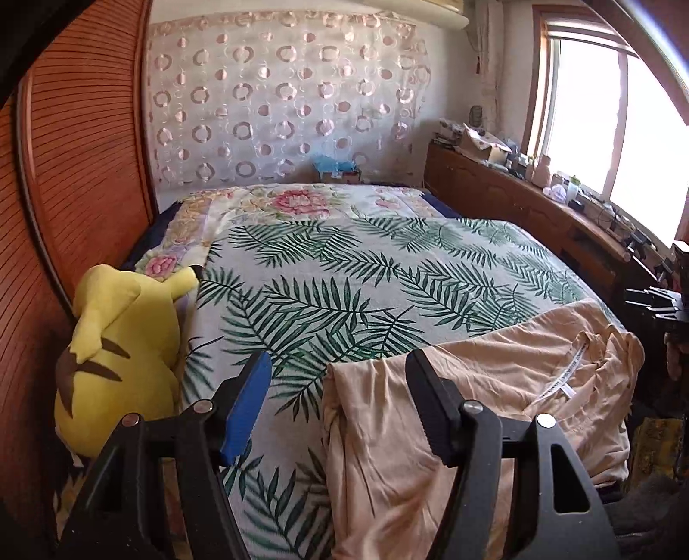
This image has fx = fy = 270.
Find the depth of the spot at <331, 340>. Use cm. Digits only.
23.2
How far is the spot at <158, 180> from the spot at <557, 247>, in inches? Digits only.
103.7
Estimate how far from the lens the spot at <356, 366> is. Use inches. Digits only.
7.3
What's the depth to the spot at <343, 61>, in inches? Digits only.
54.6
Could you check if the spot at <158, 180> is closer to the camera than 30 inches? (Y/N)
N
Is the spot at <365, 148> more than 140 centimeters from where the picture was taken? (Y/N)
Y
